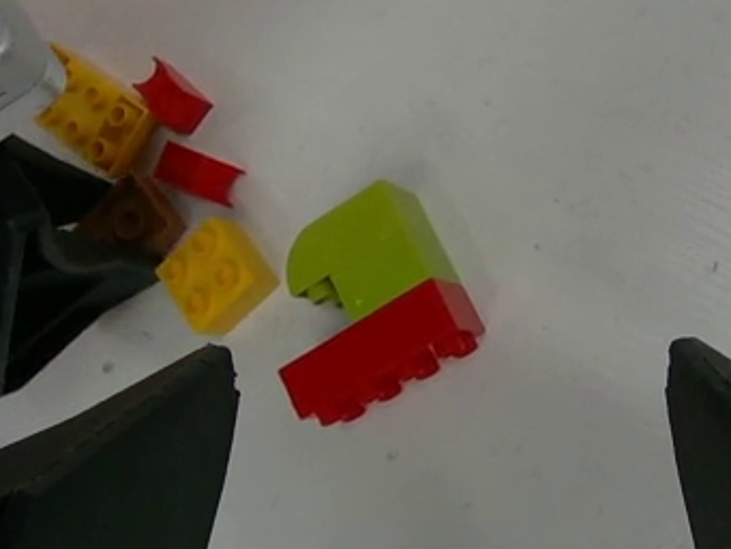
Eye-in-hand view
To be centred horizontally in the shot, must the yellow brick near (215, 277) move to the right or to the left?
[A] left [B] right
B
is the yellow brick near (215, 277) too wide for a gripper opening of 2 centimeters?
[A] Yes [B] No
A
